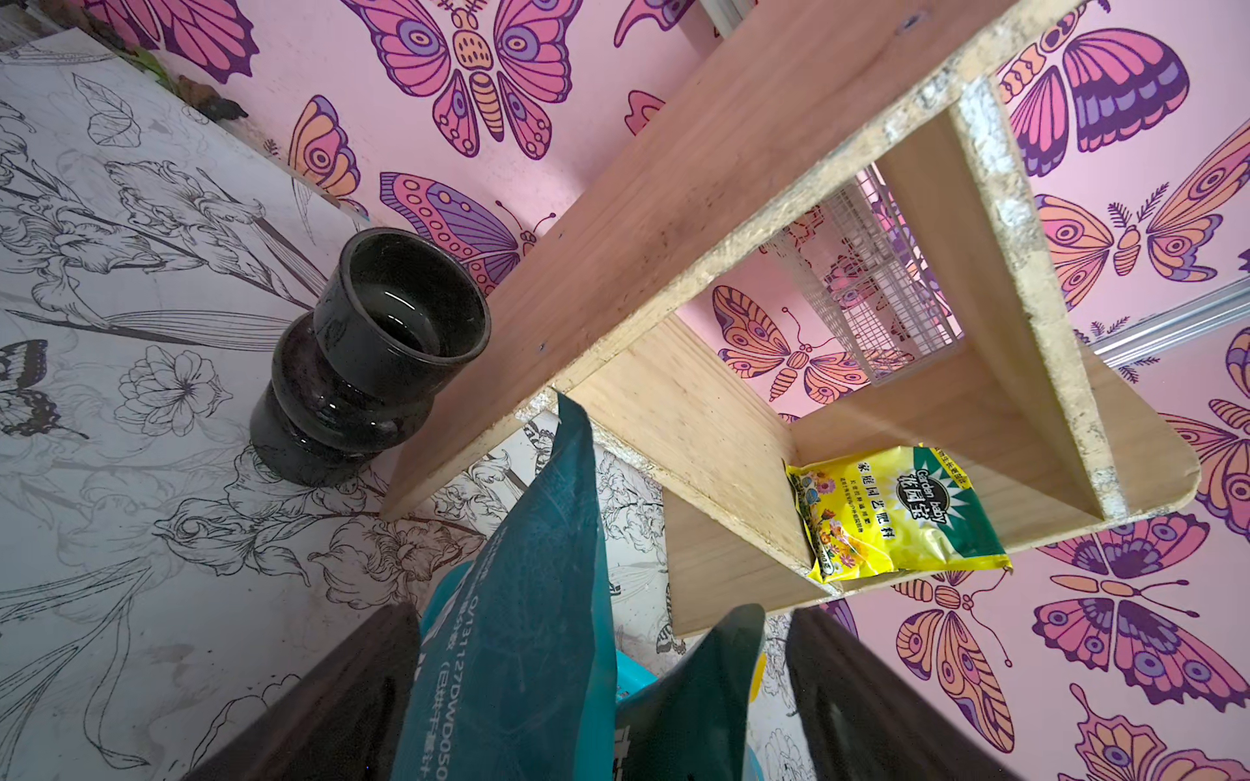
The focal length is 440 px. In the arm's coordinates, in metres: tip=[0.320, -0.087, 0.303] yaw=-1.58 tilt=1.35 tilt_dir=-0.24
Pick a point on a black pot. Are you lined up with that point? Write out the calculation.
Black pot: pixel (358, 353)
Where the gripper would land if it went straight down: (227, 766)
Offset right in the image ≈ -0.056 m (measured parallel to the ground, though from here the point appears right of the landing spot)
Offset up in the image ≈ 0.145 m
Image right, in the arm's axes = (cos(yaw), sin(yaw)) = (cos(-1.58), sin(-1.58)) = (-0.009, -1.000)
Image up, in the arm's axes = (-sin(yaw), cos(yaw)) = (1.000, -0.009)
Move = offset right × image right + offset up × image up = -0.056 × (-0.009, -1.000) + 0.145 × (1.000, -0.009) = (0.146, 0.055) m
Goal = tip + move = (0.320, -0.087) + (0.146, 0.055) = (0.466, -0.032) m
Length of the move = √(0.146² + 0.055²) = 0.156 m
Lined up (within 0.02 m)? 0.156 ≥ 0.02, so no
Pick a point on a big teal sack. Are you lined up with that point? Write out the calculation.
Big teal sack: pixel (683, 720)
Where the gripper would land if it went straight down: (227, 766)
Offset right in the image ≈ 0.063 m
Offset up in the image ≈ -0.004 m
Image right, in the arm's axes = (cos(yaw), sin(yaw)) = (cos(-1.58), sin(-1.58)) = (-0.009, -1.000)
Image up, in the arm's axes = (-sin(yaw), cos(yaw)) = (1.000, -0.009)
Move = offset right × image right + offset up × image up = 0.063 × (-0.009, -1.000) + (-0.004) × (1.000, -0.009) = (-0.005, -0.063) m
Goal = tip + move = (0.320, -0.087) + (-0.005, -0.063) = (0.315, -0.150) m
Length of the move = √((-0.005)² + (-0.063)²) = 0.063 m
Lined up (within 0.02 m)? 0.063 ≥ 0.02, so no
